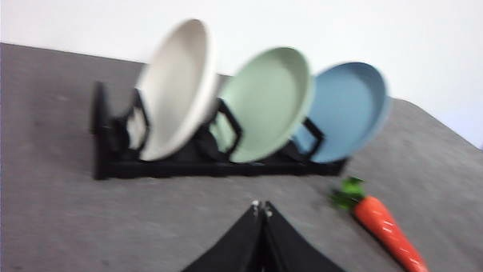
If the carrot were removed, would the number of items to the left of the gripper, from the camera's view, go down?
no
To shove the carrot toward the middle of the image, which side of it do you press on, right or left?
right
